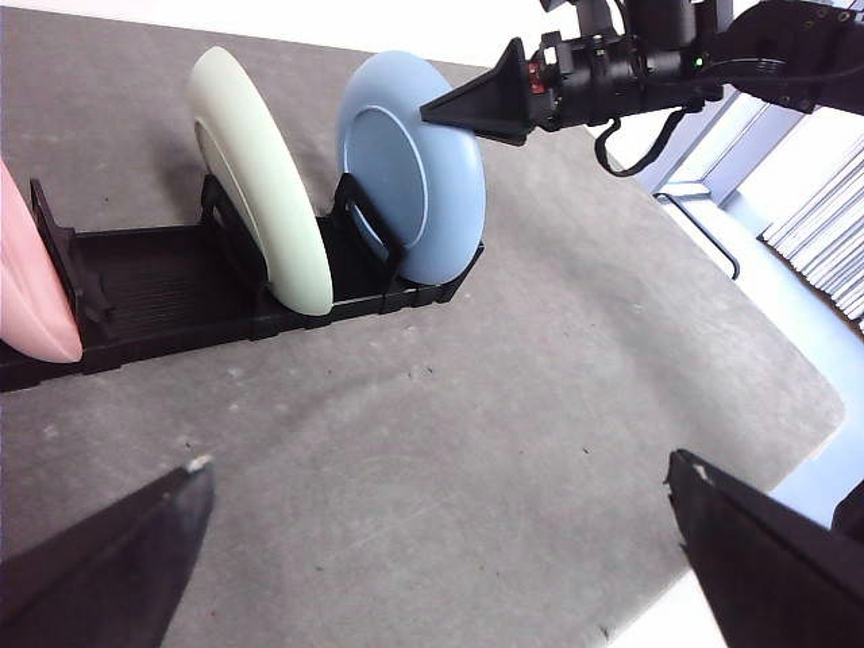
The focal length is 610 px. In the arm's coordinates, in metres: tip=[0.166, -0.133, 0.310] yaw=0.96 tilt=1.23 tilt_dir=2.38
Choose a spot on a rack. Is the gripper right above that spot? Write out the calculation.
Rack: pixel (161, 289)
Going straight down, the gripper lands: below the picture
Gap right in the picture ≈ -0.127 m
Gap up in the picture ≈ 0.304 m
Picture right, in the arm's axes = (cos(yaw), sin(yaw)) = (cos(0.96), sin(0.96)) = (0.574, 0.819)
Picture up, in the arm's axes = (-sin(yaw), cos(yaw)) = (-0.819, 0.574)
Move = gap right × picture right + gap up × picture up = -0.127 × (0.574, 0.819) + 0.304 × (-0.819, 0.574) = (-0.322, 0.070) m
New position = tip + move = (0.166, -0.133) + (-0.322, 0.070) = (-0.156, -0.063) m
Length of the move = √((-0.322)² + 0.070²) = 0.330 m
Lined up (within 0.02 m)? 0.330 ≥ 0.02, so no
